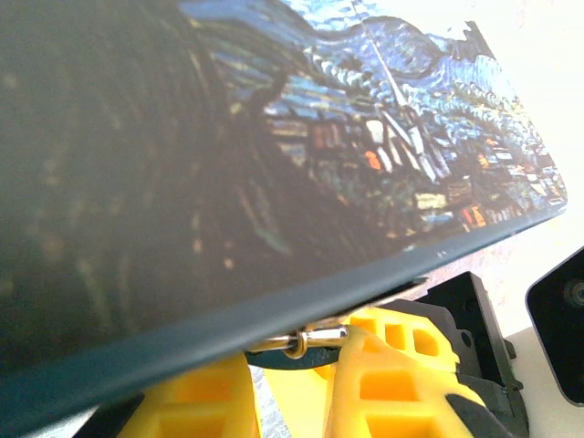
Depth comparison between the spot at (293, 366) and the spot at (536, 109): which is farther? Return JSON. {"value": "spot at (536, 109)"}
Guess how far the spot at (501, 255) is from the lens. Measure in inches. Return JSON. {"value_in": 20.4}
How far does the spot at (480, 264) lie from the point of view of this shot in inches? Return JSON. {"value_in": 18.2}
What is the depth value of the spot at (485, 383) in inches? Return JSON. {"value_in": 5.0}
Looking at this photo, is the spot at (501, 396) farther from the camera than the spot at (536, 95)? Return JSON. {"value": false}
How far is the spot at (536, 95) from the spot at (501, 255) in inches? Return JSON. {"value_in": 8.7}
